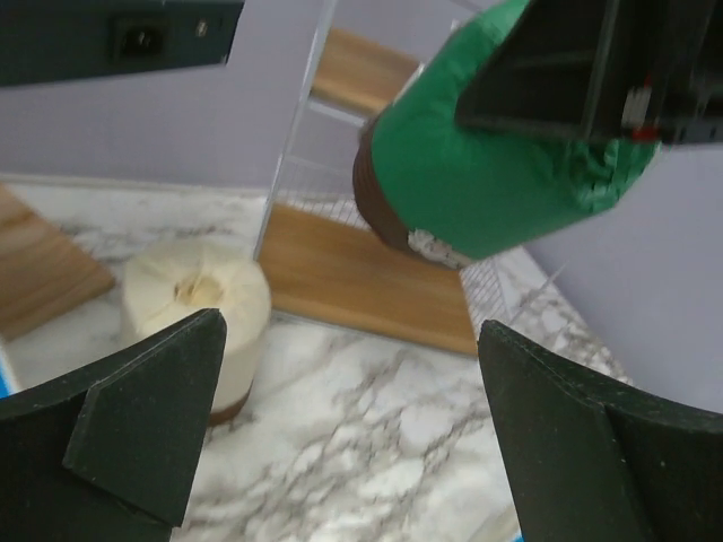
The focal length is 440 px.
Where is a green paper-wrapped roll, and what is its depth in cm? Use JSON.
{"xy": [476, 192], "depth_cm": 20.6}
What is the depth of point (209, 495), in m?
0.343
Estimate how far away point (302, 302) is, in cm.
50.2
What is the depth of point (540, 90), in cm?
16.0
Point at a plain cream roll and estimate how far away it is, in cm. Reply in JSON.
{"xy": [174, 279], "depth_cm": 33.5}
